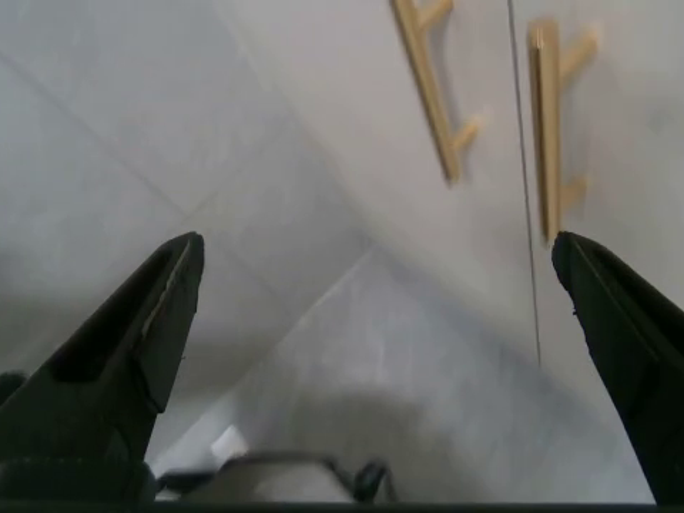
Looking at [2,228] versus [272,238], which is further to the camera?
[272,238]

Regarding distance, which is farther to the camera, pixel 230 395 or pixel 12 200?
pixel 230 395

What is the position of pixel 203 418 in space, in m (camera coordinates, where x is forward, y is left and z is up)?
(1.003, 0.299, -0.348)

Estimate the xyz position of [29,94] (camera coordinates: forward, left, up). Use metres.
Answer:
(0.500, 0.337, 0.174)

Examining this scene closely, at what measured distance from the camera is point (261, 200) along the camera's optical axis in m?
0.76

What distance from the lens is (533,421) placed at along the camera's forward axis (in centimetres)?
74.3

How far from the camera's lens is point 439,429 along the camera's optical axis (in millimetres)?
793

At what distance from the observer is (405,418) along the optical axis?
824mm

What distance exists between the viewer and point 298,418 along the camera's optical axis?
0.91m

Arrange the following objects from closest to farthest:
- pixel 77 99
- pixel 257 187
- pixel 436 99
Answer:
pixel 436 99, pixel 77 99, pixel 257 187

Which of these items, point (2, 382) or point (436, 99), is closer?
point (436, 99)

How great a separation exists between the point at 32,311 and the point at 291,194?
0.41m

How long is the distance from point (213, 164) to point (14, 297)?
0.31 m

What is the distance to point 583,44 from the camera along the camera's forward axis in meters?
0.20

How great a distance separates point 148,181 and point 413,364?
54.6 centimetres

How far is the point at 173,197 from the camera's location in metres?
0.66

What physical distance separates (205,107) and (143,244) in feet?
0.72

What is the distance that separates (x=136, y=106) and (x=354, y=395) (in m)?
0.61

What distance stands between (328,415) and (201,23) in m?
0.68

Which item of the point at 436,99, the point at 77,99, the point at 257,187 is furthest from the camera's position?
the point at 257,187

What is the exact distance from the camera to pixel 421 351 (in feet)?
2.84

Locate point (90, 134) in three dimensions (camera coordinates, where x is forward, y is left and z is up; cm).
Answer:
(55.6, 30.1, 14.6)

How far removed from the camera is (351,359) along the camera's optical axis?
0.91 m
